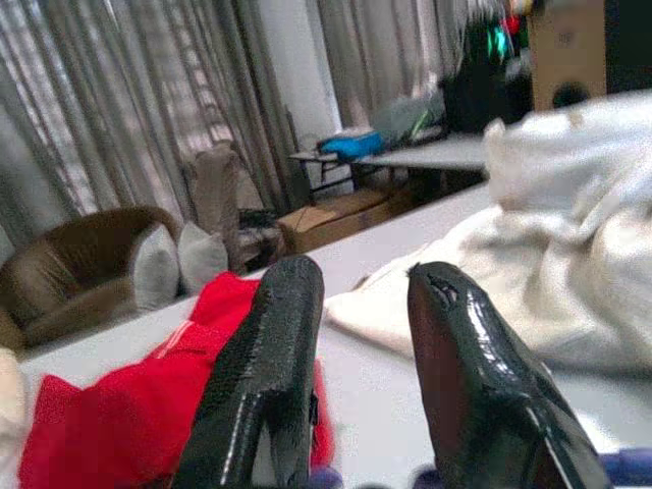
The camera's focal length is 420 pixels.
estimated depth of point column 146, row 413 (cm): 29.7
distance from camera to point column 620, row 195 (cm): 34.8
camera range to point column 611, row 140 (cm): 37.4
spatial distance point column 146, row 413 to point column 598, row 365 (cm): 35.6
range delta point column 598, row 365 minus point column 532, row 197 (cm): -9.5
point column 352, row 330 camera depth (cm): 46.0
